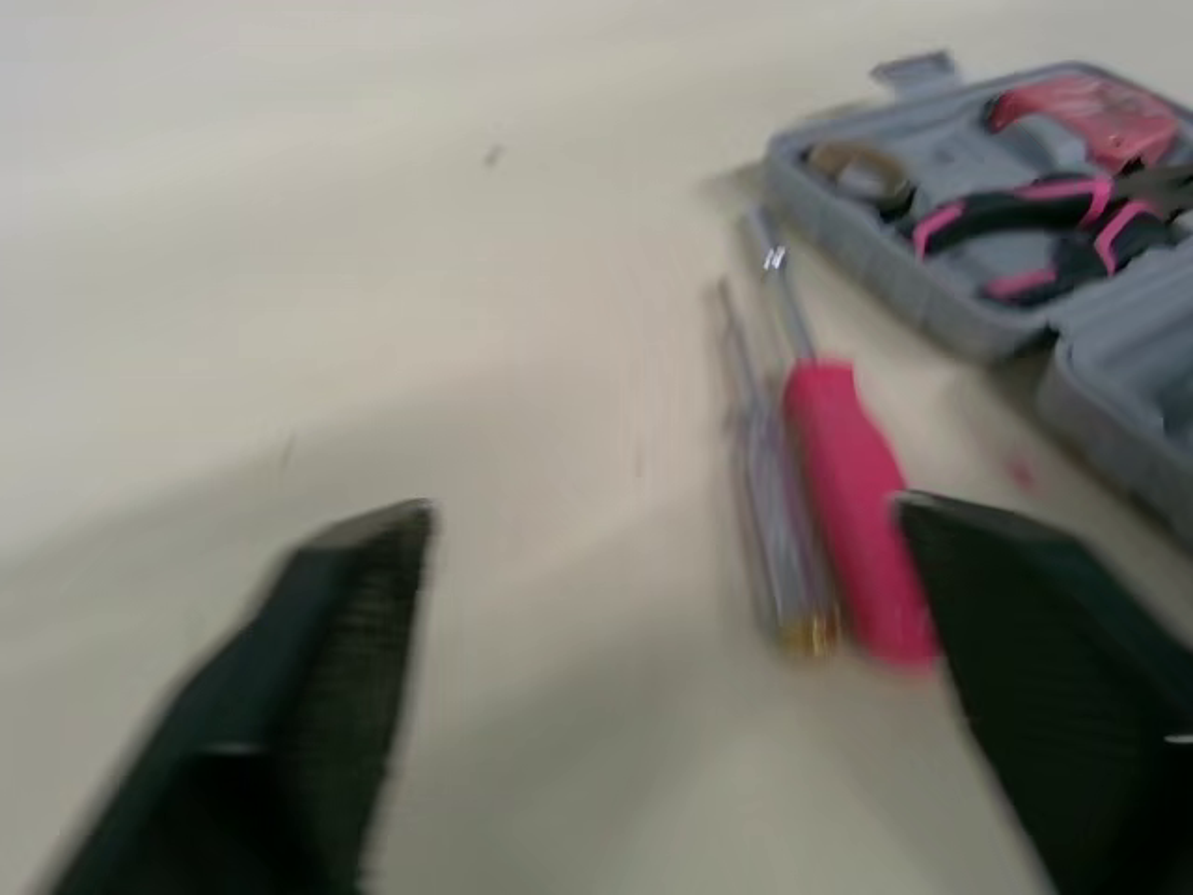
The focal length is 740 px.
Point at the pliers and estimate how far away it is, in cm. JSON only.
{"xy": [1115, 219], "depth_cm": 24.1}
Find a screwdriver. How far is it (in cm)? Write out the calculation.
Position in the image: (847, 457)
Endpoints: (796, 450), (875, 424)
Size in the image = √((875 - 796)² + (450 - 424)²) = 83 px
True size ≈ 2.0 cm
Depth = focal length × true size / size in the image = 740 × 2.0 / 83 = 17.8 cm
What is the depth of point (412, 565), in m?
0.09
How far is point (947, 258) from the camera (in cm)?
23.5
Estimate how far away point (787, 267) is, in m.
0.24
